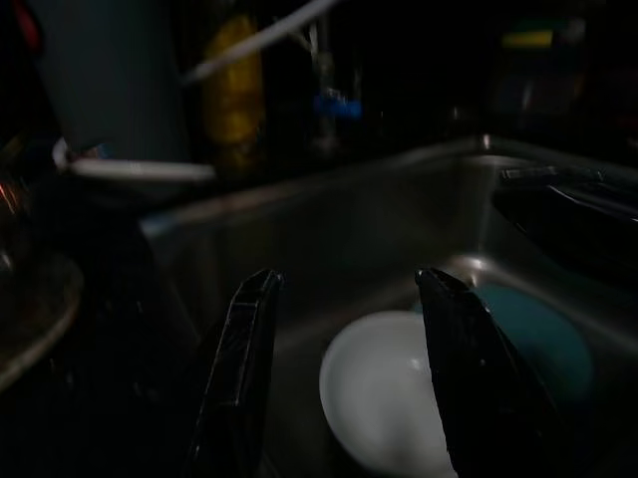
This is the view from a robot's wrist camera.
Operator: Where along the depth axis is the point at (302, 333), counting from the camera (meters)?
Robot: 0.465 meters
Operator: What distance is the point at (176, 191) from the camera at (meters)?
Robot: 0.396 meters
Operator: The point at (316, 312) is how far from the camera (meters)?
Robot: 0.484 meters
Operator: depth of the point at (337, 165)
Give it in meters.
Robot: 0.472 meters
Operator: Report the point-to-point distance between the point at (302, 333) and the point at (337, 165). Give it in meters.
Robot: 0.196 meters
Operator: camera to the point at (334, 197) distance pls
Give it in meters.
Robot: 0.452 meters
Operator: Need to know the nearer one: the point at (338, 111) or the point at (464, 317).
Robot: the point at (464, 317)
